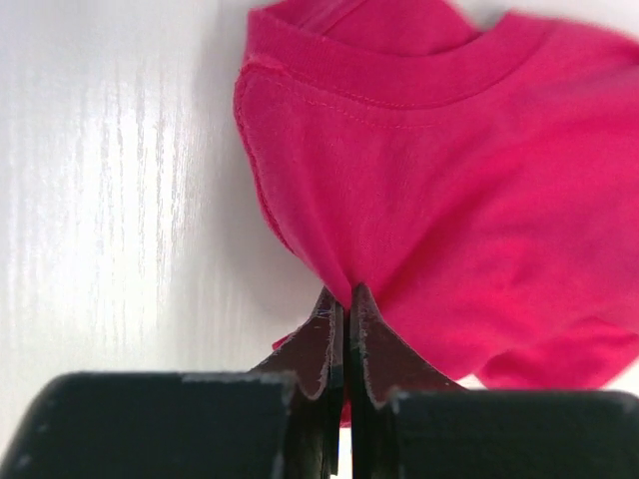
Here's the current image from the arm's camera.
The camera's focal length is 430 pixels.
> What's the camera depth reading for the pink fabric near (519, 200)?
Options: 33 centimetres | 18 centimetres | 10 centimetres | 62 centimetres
18 centimetres
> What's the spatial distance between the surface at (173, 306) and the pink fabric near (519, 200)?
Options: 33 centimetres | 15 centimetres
15 centimetres
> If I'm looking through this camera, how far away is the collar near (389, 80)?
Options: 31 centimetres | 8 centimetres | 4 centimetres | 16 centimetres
16 centimetres
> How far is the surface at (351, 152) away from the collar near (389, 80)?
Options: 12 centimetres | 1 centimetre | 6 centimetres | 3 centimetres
3 centimetres
